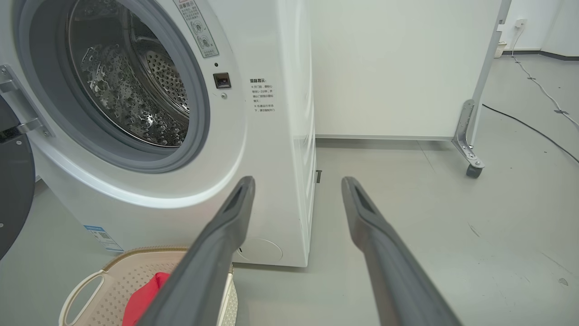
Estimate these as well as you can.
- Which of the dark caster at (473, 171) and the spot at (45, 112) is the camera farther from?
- The dark caster at (473, 171)
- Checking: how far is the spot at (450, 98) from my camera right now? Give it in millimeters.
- Roughly 773 millimetres
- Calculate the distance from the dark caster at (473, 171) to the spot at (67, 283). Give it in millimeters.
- Roughly 1264 millimetres
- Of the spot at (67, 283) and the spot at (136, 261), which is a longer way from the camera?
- The spot at (67, 283)
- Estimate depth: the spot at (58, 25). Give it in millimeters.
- Roughly 335 millimetres
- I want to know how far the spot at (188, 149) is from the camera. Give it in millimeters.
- Roughly 371 millimetres
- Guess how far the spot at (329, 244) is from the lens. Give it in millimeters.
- Roughly 591 millimetres
